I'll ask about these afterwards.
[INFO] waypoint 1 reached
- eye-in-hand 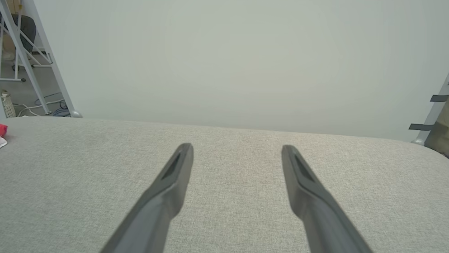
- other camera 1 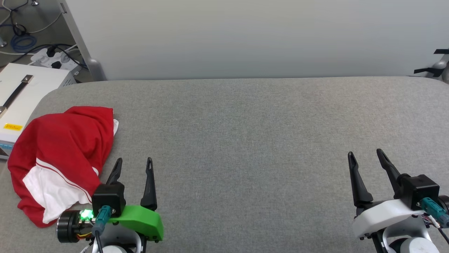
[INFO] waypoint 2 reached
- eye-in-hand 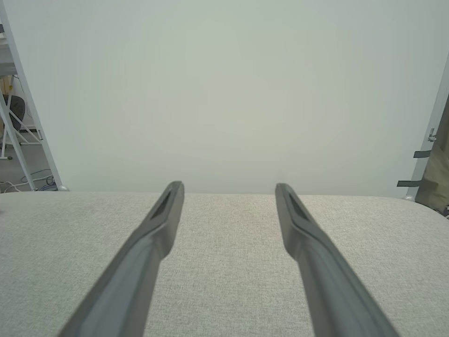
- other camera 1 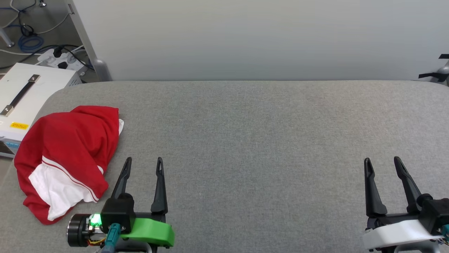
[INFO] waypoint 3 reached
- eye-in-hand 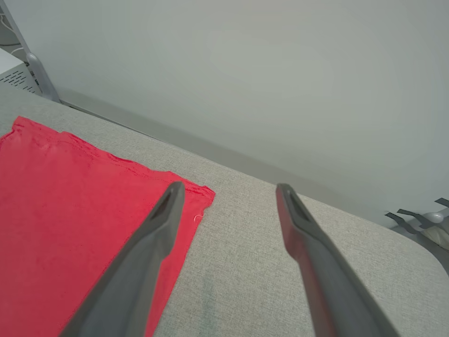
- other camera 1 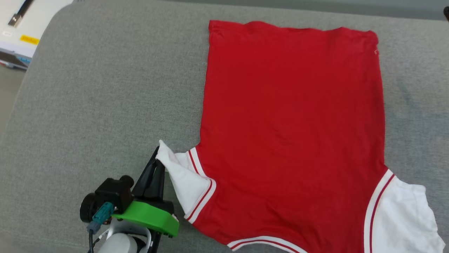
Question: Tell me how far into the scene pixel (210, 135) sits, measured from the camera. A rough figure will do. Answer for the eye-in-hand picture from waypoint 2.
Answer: 69 cm

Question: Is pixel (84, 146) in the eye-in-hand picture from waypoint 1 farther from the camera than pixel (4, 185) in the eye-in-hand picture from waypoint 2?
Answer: no

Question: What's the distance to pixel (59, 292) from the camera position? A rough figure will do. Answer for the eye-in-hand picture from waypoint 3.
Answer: 24 cm

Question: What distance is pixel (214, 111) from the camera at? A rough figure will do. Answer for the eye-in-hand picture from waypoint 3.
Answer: 55 cm

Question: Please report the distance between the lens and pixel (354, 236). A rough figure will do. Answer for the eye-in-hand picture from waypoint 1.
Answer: 6 cm

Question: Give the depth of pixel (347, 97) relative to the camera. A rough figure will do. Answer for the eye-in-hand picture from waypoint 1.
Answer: 63 cm

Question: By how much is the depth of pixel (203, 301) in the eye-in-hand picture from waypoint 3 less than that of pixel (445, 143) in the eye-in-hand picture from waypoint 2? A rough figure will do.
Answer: 57 cm

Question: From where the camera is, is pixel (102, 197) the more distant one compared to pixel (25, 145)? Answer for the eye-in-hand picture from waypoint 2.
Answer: no

